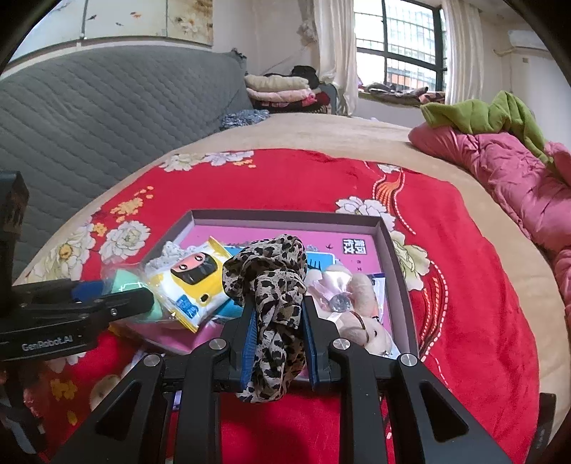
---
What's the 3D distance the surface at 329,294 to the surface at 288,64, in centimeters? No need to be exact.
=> Approximately 274cm.
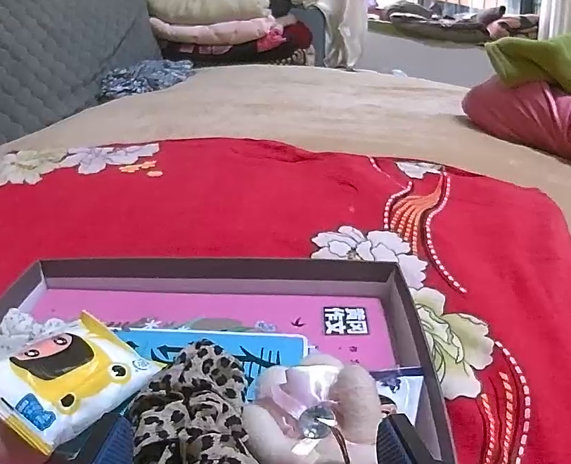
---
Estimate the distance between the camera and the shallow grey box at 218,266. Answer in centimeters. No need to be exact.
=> Approximately 33cm.
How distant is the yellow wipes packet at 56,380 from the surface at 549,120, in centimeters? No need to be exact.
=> Approximately 93cm.
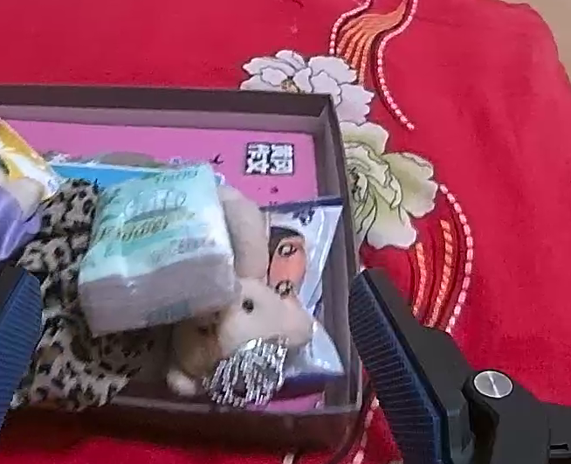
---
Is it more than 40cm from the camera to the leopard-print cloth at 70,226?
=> No.
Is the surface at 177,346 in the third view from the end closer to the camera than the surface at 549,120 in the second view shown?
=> Yes.
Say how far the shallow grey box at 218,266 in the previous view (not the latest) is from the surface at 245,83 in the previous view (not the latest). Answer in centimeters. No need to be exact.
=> Approximately 103cm.
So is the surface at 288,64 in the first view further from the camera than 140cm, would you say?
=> Yes.
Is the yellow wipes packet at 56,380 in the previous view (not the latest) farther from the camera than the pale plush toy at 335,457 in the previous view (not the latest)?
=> Yes.
